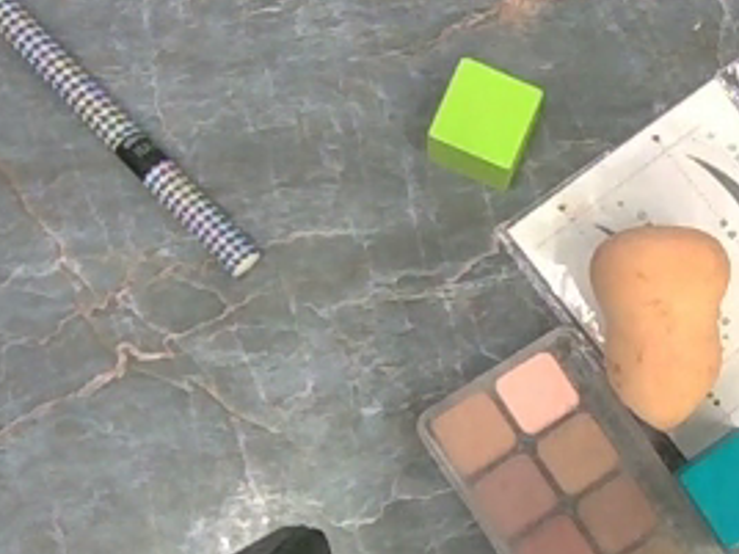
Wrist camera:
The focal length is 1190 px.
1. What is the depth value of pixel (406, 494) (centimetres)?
33.7cm or so.
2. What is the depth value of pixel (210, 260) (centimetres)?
35.3cm or so.
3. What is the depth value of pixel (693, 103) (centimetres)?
35.6cm or so.
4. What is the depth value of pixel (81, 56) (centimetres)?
36.6cm or so.
